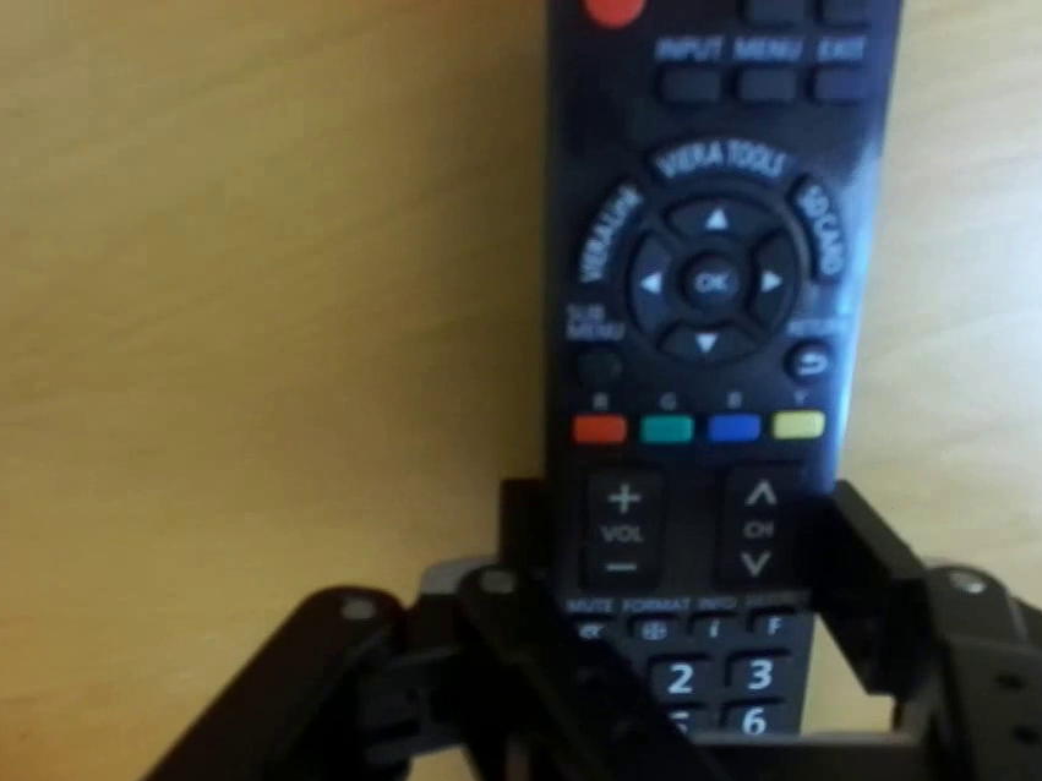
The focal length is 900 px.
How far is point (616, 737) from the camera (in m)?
0.087
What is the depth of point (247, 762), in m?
0.090
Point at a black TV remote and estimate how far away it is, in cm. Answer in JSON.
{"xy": [720, 96], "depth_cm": 12.3}
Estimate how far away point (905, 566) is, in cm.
13.1
